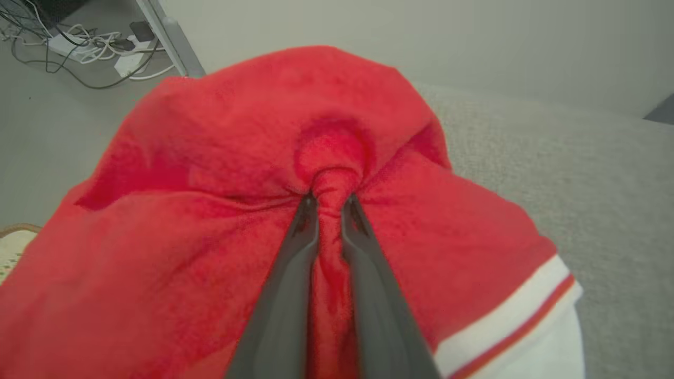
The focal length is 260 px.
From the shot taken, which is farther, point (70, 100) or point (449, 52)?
point (70, 100)

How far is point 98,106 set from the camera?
807 millimetres

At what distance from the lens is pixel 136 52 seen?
887 millimetres

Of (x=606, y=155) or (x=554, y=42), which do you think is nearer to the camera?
(x=606, y=155)

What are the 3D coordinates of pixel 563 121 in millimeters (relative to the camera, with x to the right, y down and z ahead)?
(157, -42, 174)

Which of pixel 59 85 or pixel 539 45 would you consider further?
pixel 59 85

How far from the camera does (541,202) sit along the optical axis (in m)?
0.135

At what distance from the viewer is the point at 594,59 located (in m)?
0.356

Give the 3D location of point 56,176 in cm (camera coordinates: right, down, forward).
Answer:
(-78.1, -1.6, 68.2)

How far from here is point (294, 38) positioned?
494mm

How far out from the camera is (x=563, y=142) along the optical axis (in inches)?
6.34

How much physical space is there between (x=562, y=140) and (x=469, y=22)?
0.304 m

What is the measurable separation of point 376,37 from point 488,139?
35.5 cm

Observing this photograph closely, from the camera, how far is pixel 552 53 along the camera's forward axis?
14.55 inches

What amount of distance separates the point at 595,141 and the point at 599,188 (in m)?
0.044

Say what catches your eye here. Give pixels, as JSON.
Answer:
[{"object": "garment", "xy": [210, 148]}]

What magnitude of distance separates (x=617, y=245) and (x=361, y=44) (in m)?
0.449

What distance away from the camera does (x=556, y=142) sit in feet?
0.530
